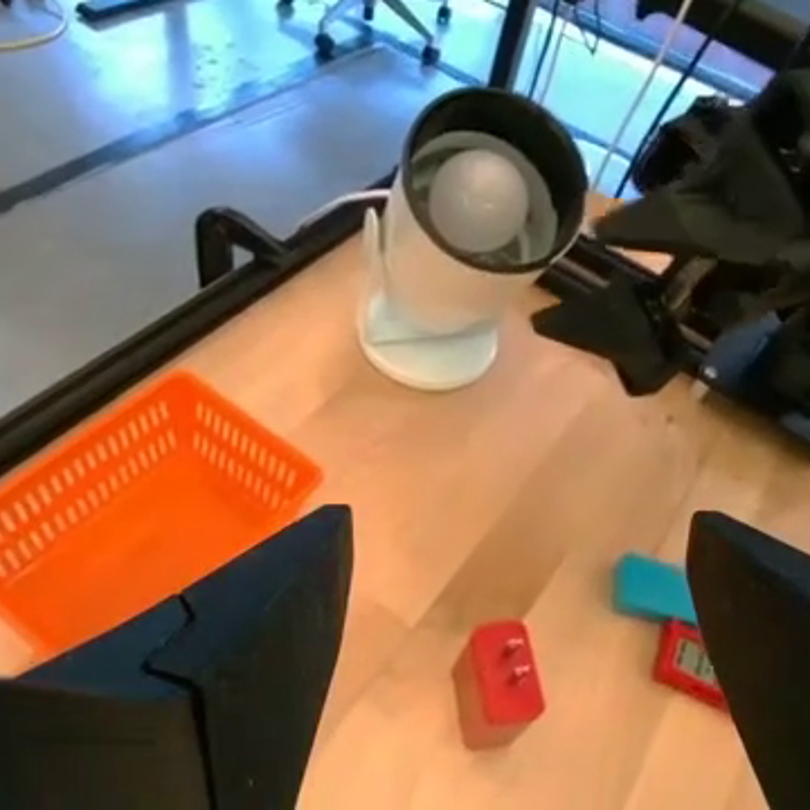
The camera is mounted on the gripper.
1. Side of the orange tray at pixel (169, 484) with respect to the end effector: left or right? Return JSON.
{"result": "left"}
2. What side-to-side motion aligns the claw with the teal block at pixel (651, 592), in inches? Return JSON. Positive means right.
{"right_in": 4.3}
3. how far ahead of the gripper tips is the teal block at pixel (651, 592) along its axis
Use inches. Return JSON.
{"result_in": 10.9}
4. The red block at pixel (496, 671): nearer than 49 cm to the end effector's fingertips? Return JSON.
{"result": true}
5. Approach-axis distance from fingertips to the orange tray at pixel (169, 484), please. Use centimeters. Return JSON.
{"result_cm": 29.4}
